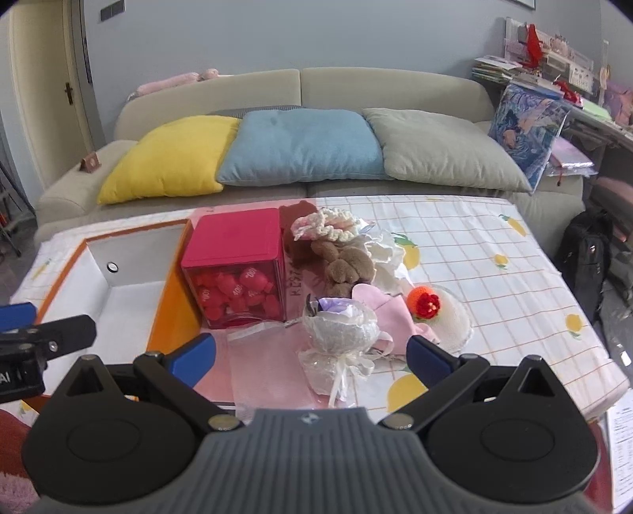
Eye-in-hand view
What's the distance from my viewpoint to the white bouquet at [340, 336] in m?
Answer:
0.284
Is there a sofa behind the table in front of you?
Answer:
Yes, there is.
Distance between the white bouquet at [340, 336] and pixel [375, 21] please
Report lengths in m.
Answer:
1.532
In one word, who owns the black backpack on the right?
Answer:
Unknown
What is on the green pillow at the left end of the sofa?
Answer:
That pillow is yellow, not green, and nothing is on it.
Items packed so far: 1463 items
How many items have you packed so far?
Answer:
1463 items
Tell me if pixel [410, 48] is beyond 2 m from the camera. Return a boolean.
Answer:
False
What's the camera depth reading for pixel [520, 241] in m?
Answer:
0.529
